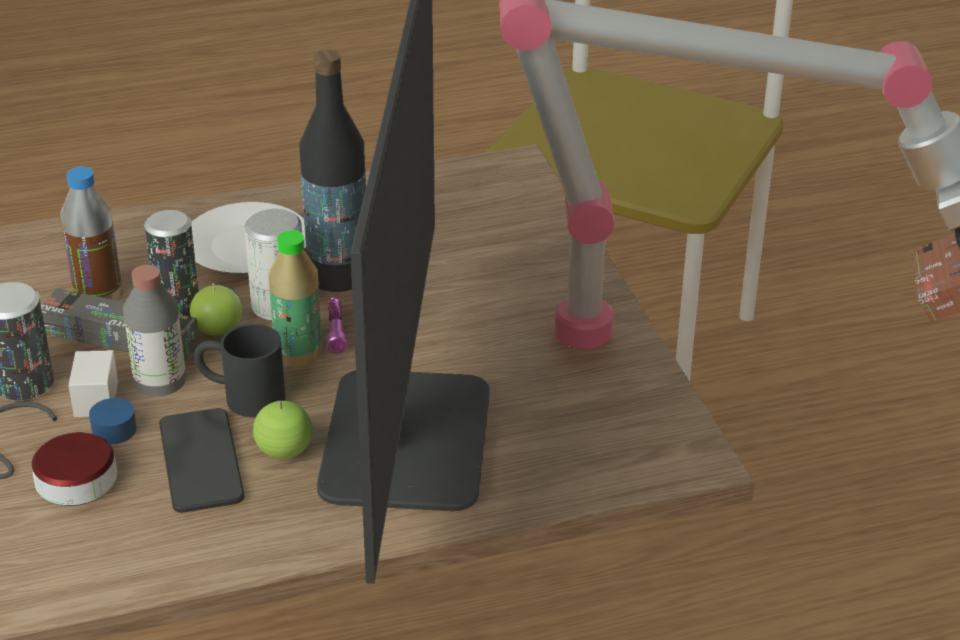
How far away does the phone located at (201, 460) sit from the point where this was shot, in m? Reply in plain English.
1.84 metres.
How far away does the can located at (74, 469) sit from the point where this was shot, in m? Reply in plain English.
1.79 metres.
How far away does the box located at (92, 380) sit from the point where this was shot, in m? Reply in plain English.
1.89 metres.
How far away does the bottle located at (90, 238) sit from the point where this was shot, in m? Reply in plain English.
2.02 metres.
